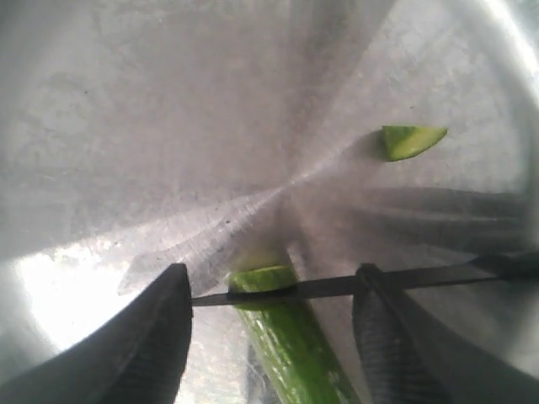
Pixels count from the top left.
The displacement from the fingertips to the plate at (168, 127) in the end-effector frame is 4.1 cm left, 3.5 cm up and 6.0 cm forward.
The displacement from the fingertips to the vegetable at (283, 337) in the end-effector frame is 0.4 cm right, 2.9 cm down and 1.5 cm forward.
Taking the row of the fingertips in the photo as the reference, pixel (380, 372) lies below it.
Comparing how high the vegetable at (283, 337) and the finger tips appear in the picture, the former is lower.
